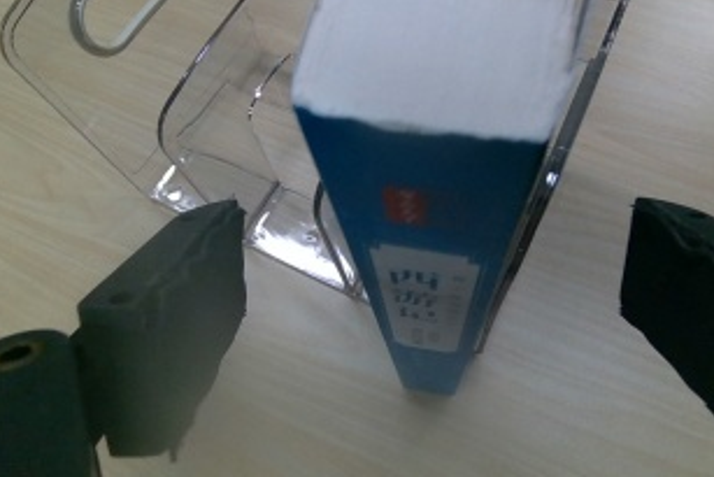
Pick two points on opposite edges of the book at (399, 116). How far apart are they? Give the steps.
Actual span ≈ 2.8 cm
Edge pixels: (294, 81), (541, 164)
Span in pixels = √((541 − 294)² + (164 − 81)²) = 261 px
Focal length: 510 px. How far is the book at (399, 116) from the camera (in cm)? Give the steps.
Depth = focal length × actual span ÷ span in pixels = 510 × 2.8 ÷ 261 = 5.5 cm
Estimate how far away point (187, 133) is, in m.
0.232
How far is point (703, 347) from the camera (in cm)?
7.6
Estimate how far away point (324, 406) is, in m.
0.269
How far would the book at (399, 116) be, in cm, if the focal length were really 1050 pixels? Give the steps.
Depth = focal length × actual span ÷ span in pixels = 1050 × 2.8 ÷ 261 = 11.3 cm
